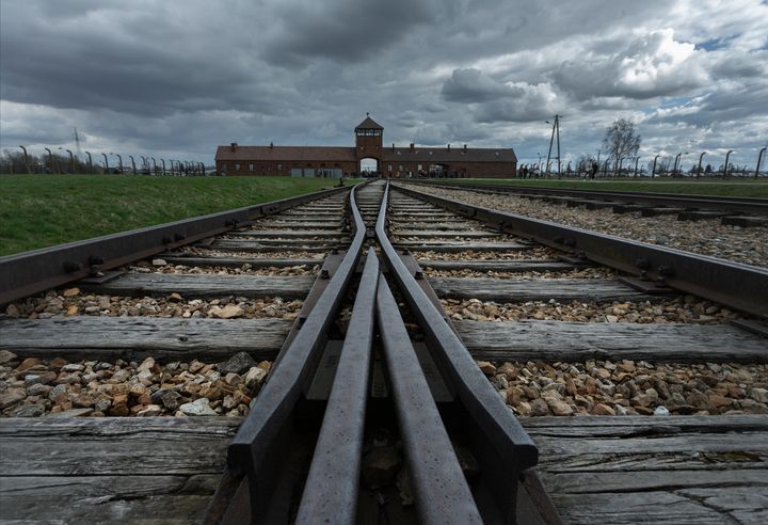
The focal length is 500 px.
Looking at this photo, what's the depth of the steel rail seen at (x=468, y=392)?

About 219.0 cm from the camera.

